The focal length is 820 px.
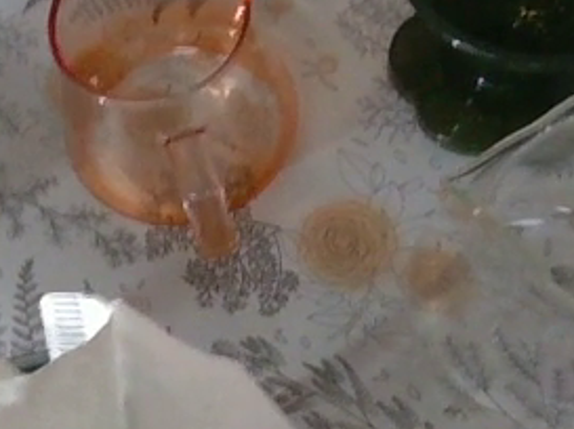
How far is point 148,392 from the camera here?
152mm

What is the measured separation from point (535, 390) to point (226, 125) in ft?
0.576

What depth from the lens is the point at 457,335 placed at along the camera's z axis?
0.337 meters

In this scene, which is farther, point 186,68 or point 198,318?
point 186,68

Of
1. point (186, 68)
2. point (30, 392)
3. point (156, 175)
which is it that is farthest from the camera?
point (186, 68)

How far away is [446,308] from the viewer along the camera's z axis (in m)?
0.342

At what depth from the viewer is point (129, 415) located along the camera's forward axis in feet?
0.516

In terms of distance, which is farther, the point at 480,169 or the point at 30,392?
the point at 480,169

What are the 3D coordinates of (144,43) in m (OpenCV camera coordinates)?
(-0.069, -0.081, 0.398)

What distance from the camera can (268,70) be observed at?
15.44 inches

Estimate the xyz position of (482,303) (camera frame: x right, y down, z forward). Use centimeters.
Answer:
(8.0, 3.7, 34.2)

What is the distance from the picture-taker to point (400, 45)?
1.254 feet

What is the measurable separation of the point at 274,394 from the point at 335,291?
2.00 inches

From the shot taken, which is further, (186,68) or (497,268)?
(186,68)

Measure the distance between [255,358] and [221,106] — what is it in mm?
120

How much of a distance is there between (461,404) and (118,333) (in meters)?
0.212

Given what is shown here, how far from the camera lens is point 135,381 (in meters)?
0.152

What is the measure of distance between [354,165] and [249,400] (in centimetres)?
23.9

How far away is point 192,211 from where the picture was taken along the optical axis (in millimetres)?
289

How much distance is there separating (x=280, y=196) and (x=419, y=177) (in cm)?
6.1

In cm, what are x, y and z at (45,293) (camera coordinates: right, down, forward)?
(-10.6, 3.4, 35.2)

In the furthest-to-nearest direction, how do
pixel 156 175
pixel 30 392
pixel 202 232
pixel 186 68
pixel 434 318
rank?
pixel 186 68 > pixel 156 175 > pixel 434 318 > pixel 202 232 > pixel 30 392

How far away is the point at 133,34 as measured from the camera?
38.9cm
